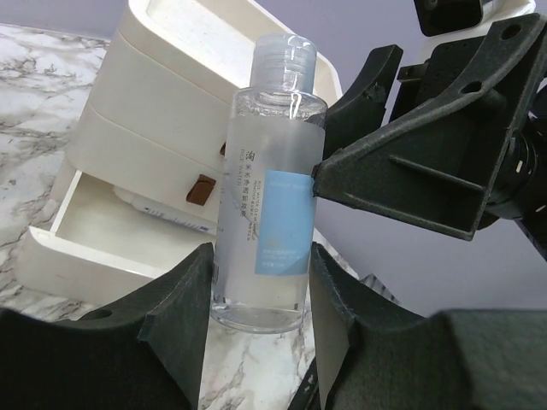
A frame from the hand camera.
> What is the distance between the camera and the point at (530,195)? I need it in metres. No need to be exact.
0.21 meters
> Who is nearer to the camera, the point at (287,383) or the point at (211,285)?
the point at (211,285)
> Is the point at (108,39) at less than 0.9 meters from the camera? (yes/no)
yes
